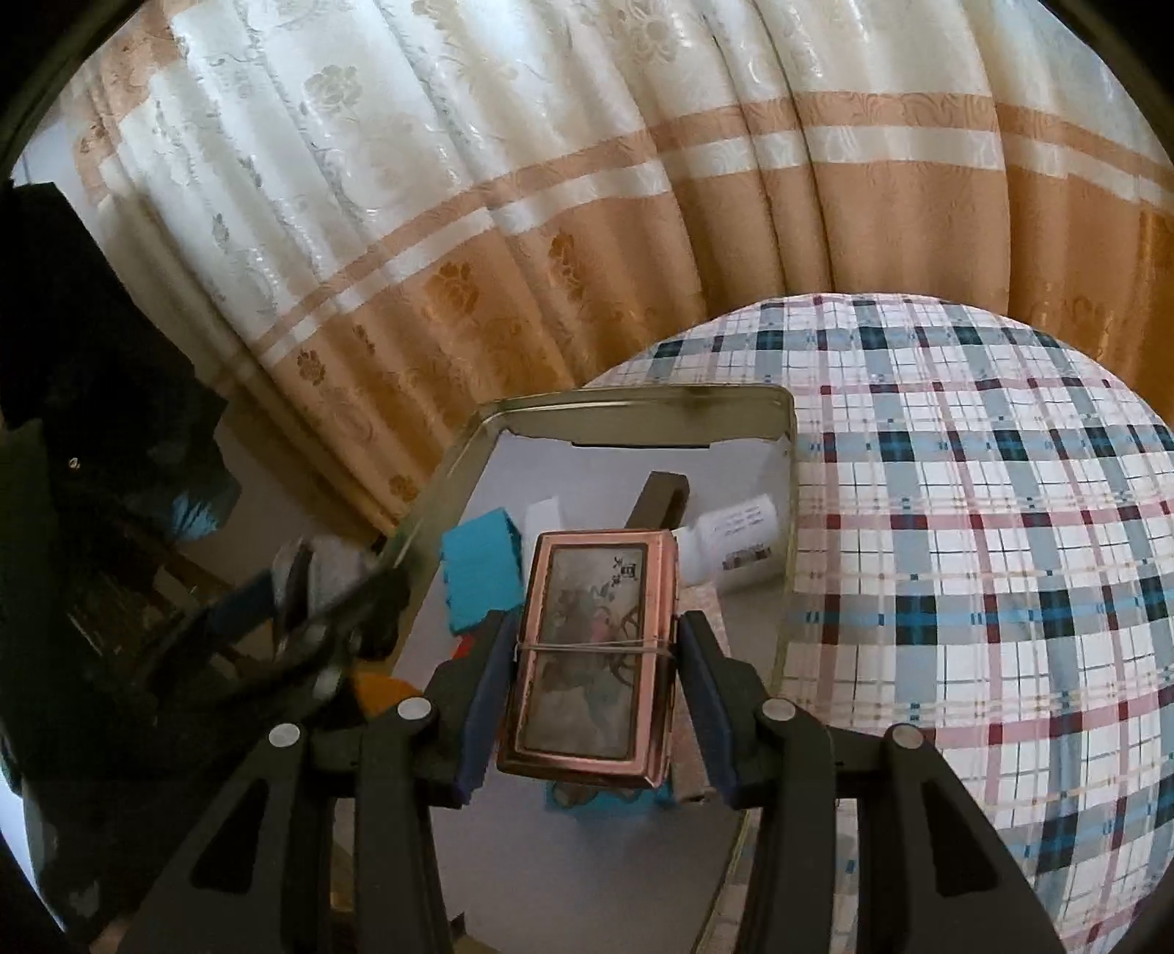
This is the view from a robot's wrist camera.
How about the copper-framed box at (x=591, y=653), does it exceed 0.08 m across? No.
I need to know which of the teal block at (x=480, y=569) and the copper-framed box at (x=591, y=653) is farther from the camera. teal block
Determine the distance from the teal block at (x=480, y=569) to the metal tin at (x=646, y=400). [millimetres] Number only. 130
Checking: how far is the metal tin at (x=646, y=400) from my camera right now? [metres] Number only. 0.252
